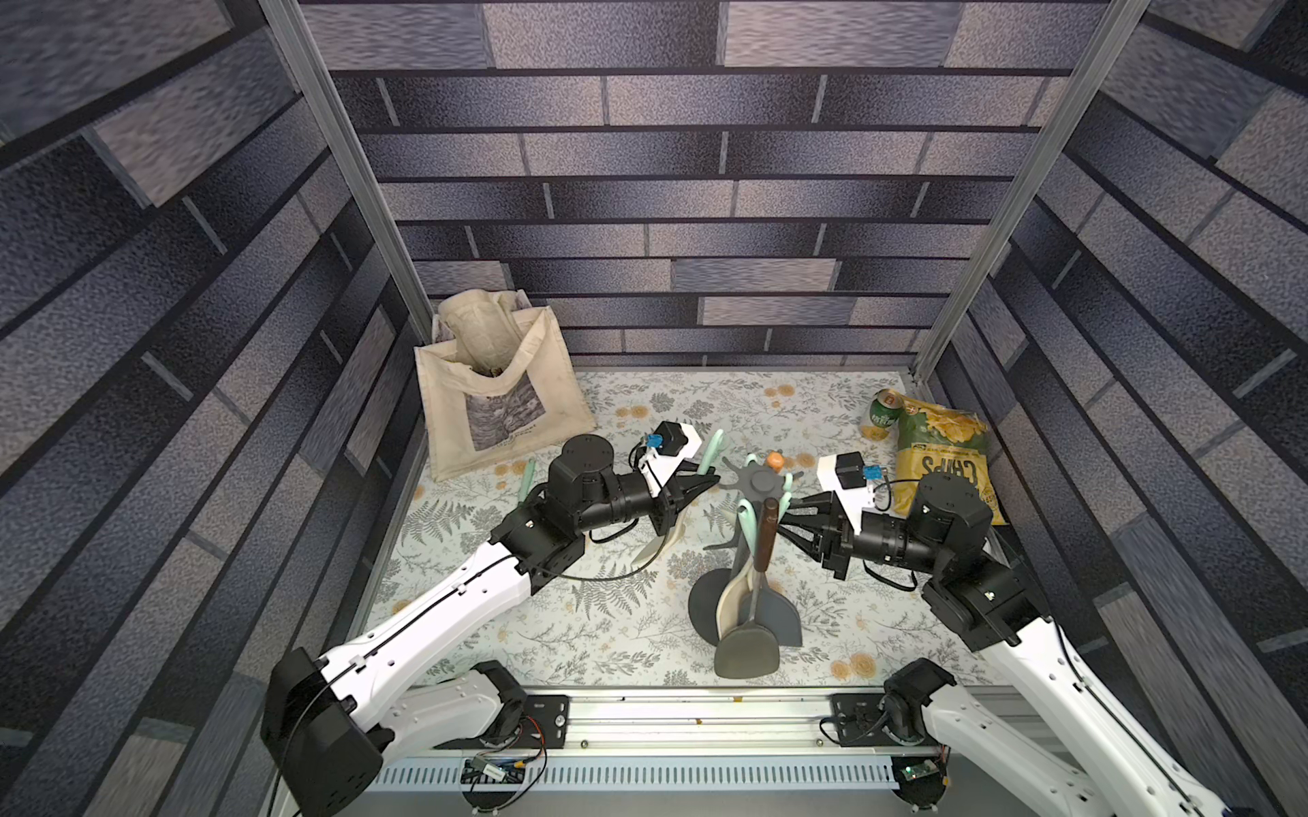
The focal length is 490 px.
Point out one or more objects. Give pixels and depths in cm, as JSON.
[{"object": "green drink can", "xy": [888, 404], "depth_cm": 102.2}]
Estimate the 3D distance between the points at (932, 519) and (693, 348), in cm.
80.2
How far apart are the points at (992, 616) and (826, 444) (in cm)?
63.1
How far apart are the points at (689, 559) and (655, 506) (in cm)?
36.2
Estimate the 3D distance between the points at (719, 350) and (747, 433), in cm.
24.1
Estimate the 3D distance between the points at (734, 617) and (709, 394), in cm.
57.5
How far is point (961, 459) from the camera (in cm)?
98.5
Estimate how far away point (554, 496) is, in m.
0.543
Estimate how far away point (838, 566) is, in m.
0.584
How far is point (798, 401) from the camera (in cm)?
117.6
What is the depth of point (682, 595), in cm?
88.2
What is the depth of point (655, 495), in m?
0.602
